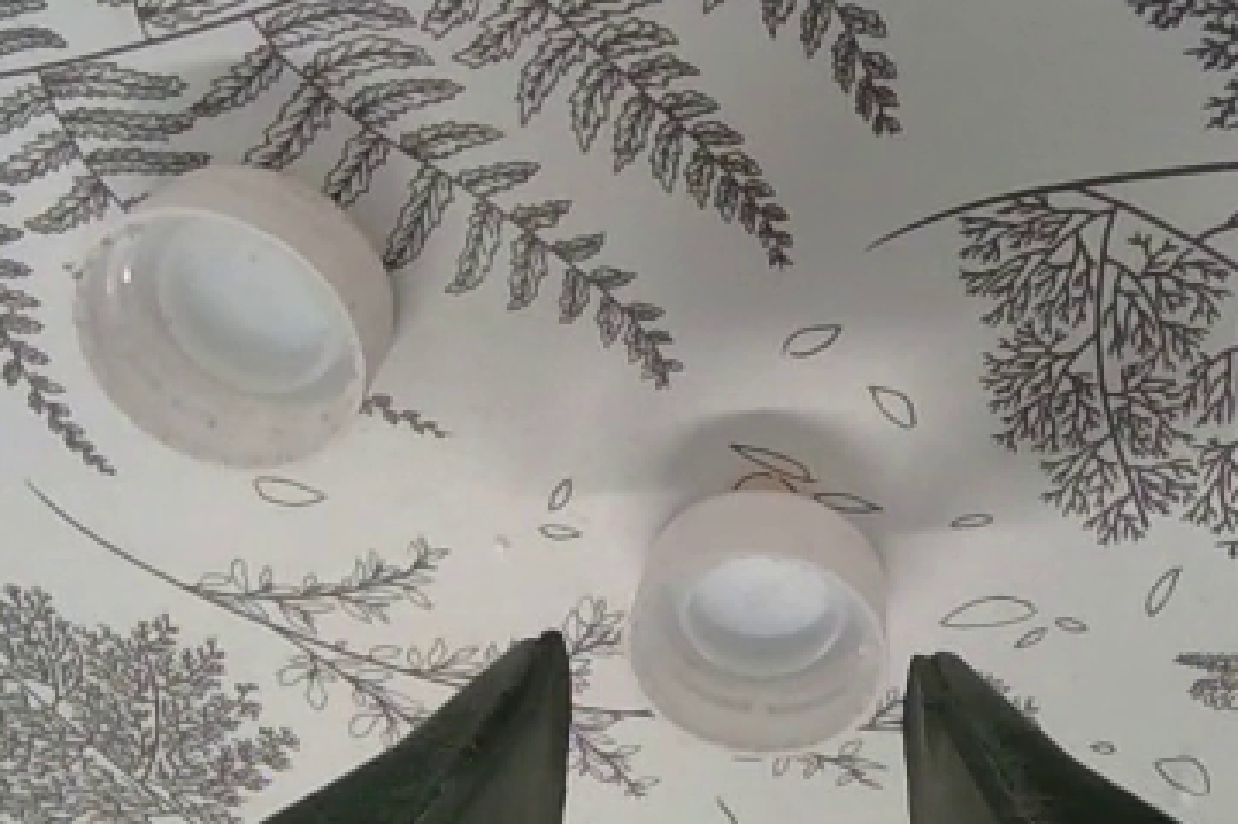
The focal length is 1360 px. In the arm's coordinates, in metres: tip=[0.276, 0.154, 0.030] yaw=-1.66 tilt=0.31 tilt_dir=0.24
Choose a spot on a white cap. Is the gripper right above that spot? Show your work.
White cap: pixel (760, 611)
Going straight down, the gripper lands at: (749, 579)
Offset right in the image ≈ 0.002 m
Offset up in the image ≈ -0.006 m
Image right, in the arm's axes = (cos(yaw), sin(yaw)) = (cos(-1.66), sin(-1.66)) = (-0.089, -0.996)
Image up, in the arm's axes = (-sin(yaw), cos(yaw)) = (0.996, -0.089)
Move = offset right · image right + offset up · image up = 0.002 · (-0.089, -0.996) + (-0.006) · (0.996, -0.089) = (-0.006, -0.001) m
Goal = tip + move = (0.276, 0.154) + (-0.006, -0.001) = (0.270, 0.153) m
Distance to move = √((-0.006)² + (-0.001)²) = 0.006 m
Lined up (within 0.02 m)? 0.006 < 0.02, so yes
